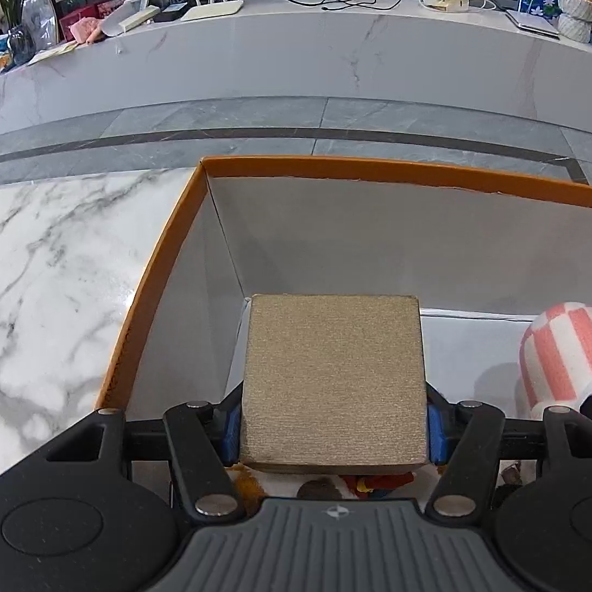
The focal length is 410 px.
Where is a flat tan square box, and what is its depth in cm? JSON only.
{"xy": [335, 379], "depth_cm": 12.2}
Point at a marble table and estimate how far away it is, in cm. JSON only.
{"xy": [36, 281], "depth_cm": 28.3}
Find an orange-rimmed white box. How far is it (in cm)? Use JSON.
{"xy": [389, 167], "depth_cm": 16.8}
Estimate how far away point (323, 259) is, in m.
0.218
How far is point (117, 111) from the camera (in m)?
1.264
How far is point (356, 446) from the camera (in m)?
0.111
